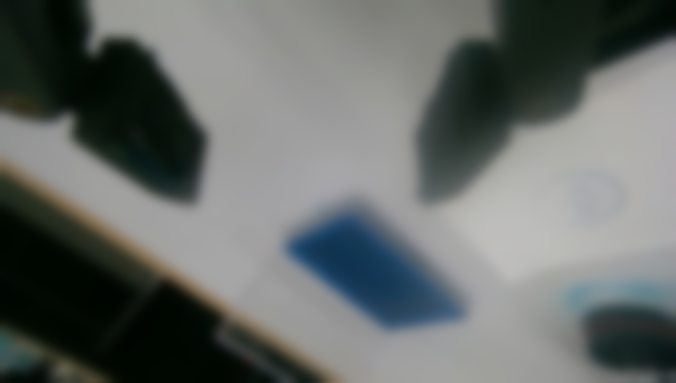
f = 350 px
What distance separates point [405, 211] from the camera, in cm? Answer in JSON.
{"estimate_cm": 23.4}

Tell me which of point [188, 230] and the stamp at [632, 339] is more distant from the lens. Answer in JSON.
{"estimate": "point [188, 230]"}

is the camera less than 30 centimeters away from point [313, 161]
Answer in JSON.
{"estimate": true}

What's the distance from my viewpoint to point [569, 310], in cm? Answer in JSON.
{"estimate_cm": 25.0}

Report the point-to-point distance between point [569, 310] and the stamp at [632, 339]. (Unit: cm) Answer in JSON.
{"estimate_cm": 3.8}

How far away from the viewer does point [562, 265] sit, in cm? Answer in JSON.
{"estimate_cm": 22.3}

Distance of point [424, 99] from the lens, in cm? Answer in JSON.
{"estimate_cm": 17.5}

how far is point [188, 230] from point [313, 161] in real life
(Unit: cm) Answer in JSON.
{"estimate_cm": 18.9}

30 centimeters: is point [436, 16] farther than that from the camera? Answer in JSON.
{"estimate": false}

